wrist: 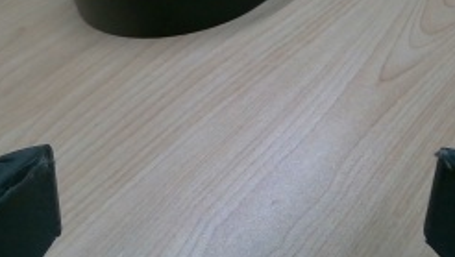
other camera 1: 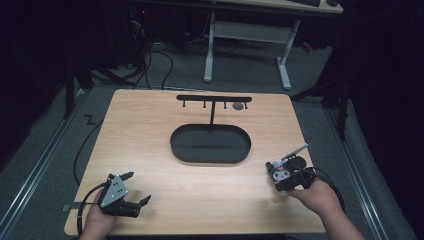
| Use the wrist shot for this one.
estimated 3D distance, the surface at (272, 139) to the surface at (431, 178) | 0.062 metres |
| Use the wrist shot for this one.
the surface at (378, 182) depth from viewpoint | 0.154 metres |
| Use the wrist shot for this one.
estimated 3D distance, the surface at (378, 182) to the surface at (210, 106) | 0.083 metres |
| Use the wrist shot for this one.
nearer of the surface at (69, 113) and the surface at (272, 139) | the surface at (272, 139) |
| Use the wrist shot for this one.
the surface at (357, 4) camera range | 0.242 metres |
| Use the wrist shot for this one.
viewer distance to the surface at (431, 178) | 0.153 metres |
